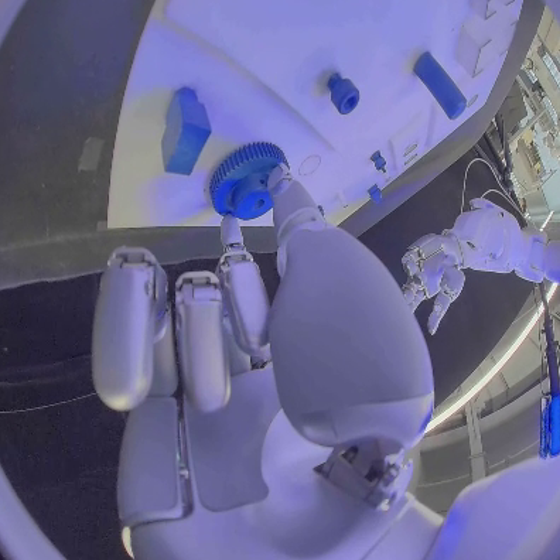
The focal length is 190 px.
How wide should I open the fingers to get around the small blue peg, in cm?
1.7
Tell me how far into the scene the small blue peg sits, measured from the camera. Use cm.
7.5
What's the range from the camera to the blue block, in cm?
5.7
